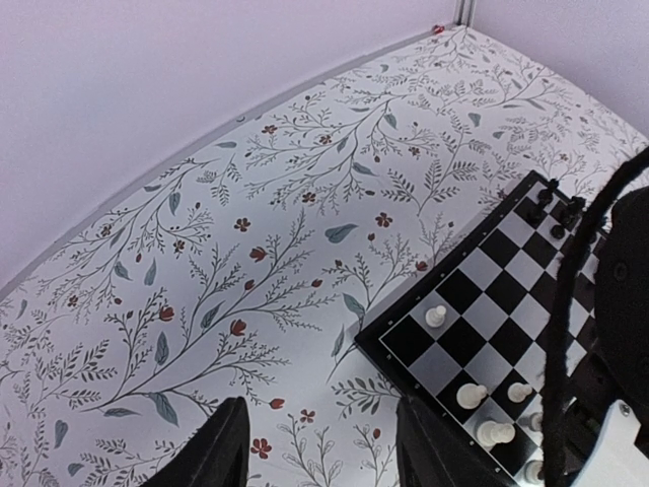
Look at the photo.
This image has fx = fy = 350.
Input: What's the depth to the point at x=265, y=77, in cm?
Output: 45.6
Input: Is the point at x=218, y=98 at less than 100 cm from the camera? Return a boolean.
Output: True
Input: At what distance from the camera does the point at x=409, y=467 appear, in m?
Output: 0.079
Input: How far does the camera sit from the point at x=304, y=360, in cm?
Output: 27.1
